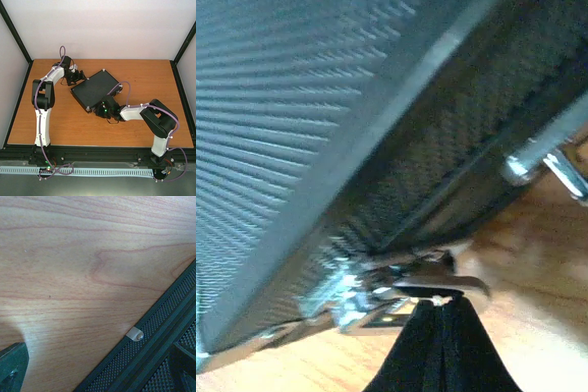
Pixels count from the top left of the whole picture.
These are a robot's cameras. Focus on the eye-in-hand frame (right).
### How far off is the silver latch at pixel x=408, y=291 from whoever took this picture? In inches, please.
About 3.4 in

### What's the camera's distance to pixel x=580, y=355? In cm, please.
About 9.3 cm

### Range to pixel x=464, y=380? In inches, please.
About 2.5 in

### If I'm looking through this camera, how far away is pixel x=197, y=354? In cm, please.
About 9.4 cm

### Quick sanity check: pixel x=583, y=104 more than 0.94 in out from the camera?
Yes

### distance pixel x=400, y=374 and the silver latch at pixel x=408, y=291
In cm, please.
About 2.3 cm

